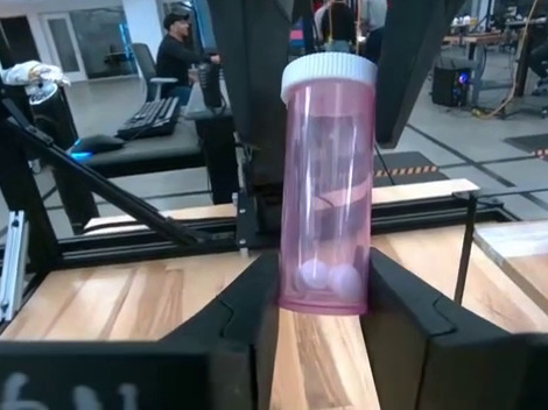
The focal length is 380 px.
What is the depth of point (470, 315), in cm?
6.8
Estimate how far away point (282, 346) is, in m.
0.414
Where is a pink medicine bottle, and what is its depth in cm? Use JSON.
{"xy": [325, 190], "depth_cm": 9.1}
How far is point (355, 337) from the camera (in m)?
0.418
